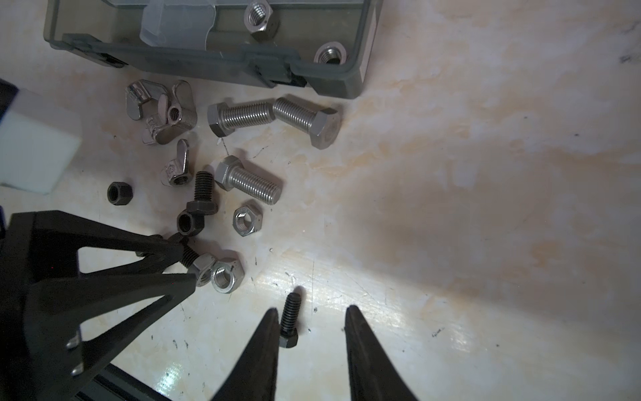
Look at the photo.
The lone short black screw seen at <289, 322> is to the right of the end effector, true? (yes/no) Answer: no
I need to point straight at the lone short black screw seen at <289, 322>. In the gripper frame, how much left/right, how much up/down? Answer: 2 cm to the left / 7 cm down
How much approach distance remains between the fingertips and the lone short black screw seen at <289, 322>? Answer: about 5 cm
